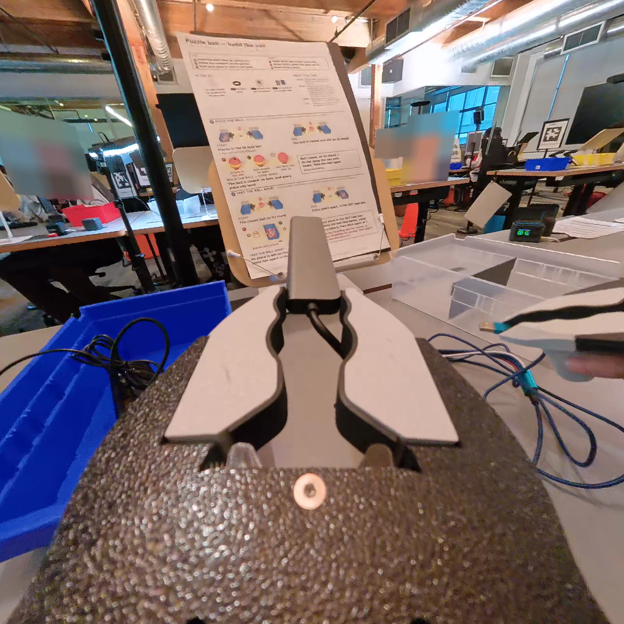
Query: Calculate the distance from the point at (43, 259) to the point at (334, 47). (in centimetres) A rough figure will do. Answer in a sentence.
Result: Going straight from the point at (43, 259) to the point at (334, 47) covers 183 cm.
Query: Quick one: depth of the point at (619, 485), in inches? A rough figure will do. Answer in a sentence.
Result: From the lens, the point at (619, 485) is about 9 in away.
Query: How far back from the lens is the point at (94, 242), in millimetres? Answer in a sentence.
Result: Looking through the camera, the point at (94, 242) is about 1534 mm away.
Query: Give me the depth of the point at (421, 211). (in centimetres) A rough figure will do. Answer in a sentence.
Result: Seen from the camera, the point at (421, 211) lies at a depth of 241 cm.
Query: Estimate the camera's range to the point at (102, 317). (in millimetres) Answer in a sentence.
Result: In this image, the depth of the point at (102, 317) is roughly 406 mm.
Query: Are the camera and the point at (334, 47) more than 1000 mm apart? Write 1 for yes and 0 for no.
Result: 0
